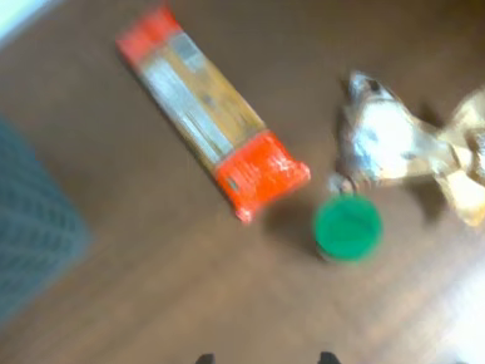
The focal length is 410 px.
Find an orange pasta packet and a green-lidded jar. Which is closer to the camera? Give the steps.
Orange pasta packet: pixel (209, 112), depth ≈ 49.9 cm
Green-lidded jar: pixel (347, 229), depth ≈ 39.8 cm
Compare the depths: 39.8 < 49.9
Answer: green-lidded jar
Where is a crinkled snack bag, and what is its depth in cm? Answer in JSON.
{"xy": [425, 138], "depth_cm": 44.6}
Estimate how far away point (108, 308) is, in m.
0.495
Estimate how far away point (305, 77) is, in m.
0.524
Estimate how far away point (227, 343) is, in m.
0.471
